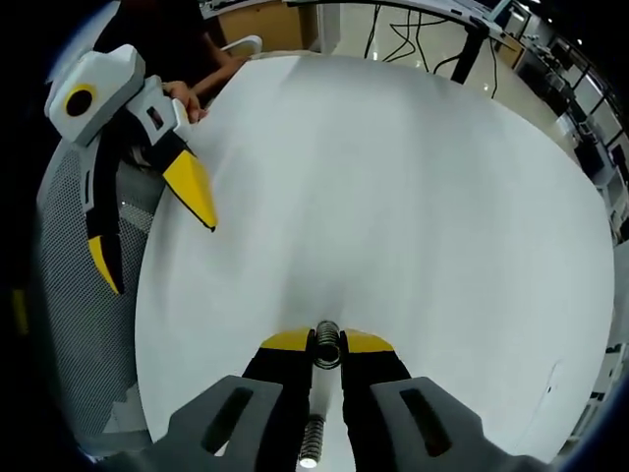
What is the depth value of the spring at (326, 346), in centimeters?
I'd say 9.9cm.
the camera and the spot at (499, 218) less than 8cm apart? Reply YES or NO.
NO
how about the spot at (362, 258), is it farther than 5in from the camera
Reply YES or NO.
YES
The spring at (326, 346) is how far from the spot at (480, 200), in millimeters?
That's roughly 199mm.
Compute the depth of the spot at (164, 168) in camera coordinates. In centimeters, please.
The spot at (164, 168) sits about 9.5cm away.
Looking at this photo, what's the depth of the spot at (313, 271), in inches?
Around 6.3in.
